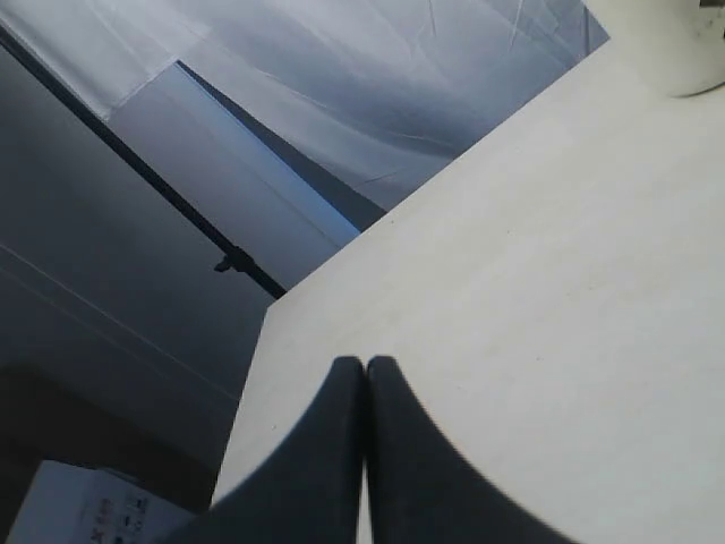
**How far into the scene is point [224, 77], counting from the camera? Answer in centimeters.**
About 87.4 centimeters.

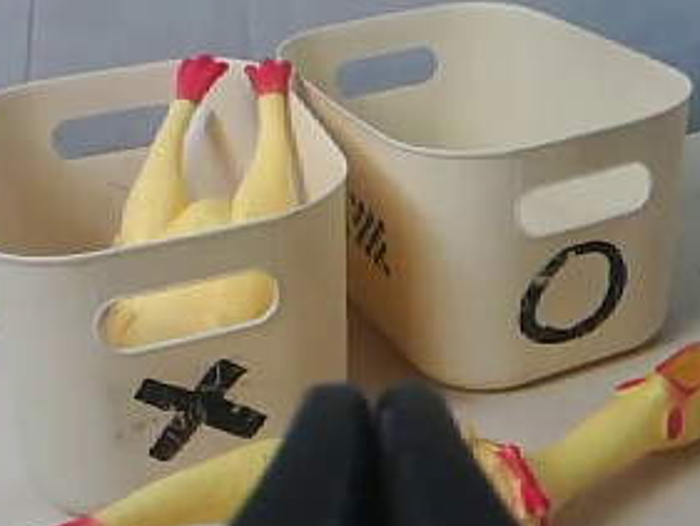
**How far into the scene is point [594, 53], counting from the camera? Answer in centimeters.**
About 72.3 centimeters.

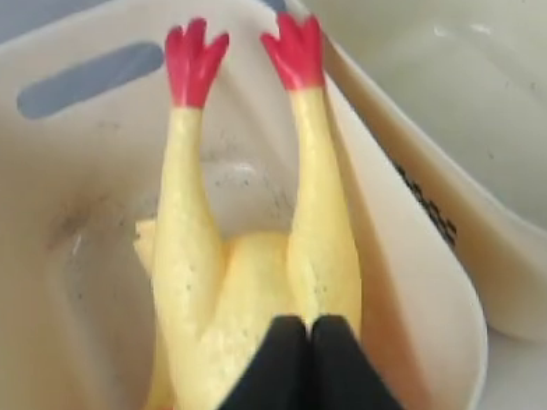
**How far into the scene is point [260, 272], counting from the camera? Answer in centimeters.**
About 28.5 centimeters.

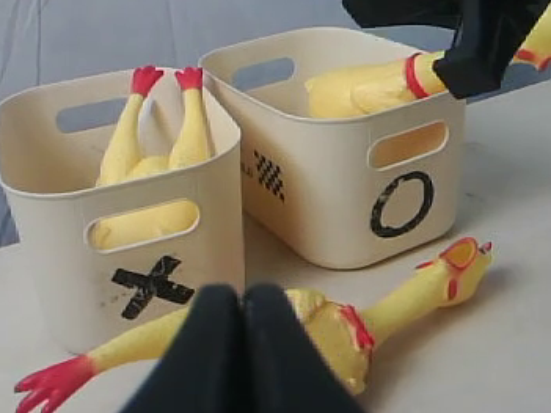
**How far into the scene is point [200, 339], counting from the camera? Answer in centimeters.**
About 9.7 centimeters.

